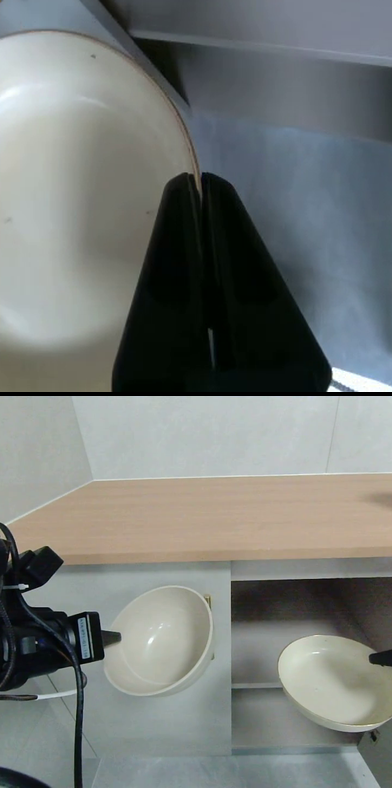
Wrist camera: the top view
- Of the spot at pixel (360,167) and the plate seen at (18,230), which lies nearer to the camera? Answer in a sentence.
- The plate seen at (18,230) is nearer.
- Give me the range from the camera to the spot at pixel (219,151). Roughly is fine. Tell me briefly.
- Somewhere near 819 mm.
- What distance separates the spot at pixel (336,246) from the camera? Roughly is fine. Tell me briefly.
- Estimated at 773 mm.
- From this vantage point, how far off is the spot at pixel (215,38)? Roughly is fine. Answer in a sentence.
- It's 402 mm away.
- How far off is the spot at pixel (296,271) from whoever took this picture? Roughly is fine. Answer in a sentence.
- I'd say 790 mm.
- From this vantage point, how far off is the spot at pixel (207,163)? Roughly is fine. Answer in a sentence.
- It's 827 mm away.
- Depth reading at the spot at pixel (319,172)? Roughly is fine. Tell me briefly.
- Approximately 775 mm.
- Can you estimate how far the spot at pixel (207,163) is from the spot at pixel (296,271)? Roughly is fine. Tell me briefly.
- About 290 mm.
